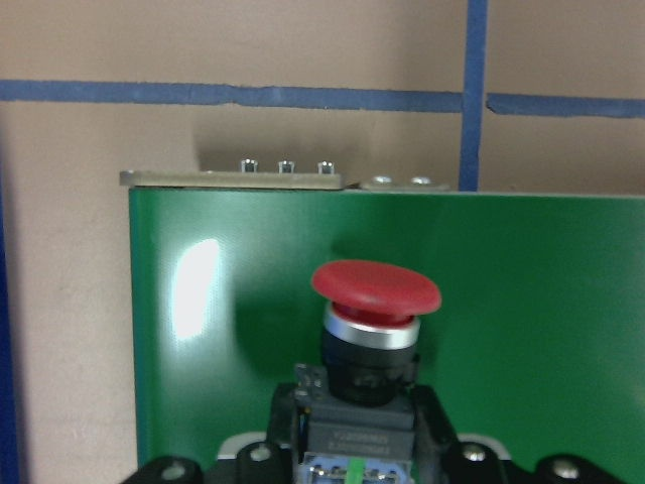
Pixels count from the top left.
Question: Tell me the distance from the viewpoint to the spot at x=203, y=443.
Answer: 7.1 inches or so.

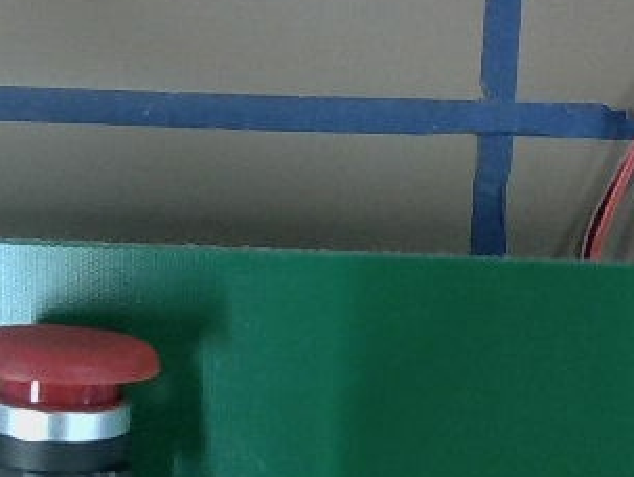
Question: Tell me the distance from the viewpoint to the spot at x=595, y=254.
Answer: 10.7 inches or so.

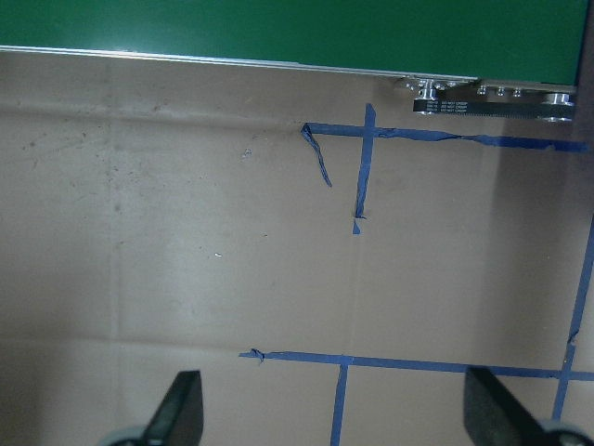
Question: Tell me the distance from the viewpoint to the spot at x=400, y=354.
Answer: 18.2 inches or so.

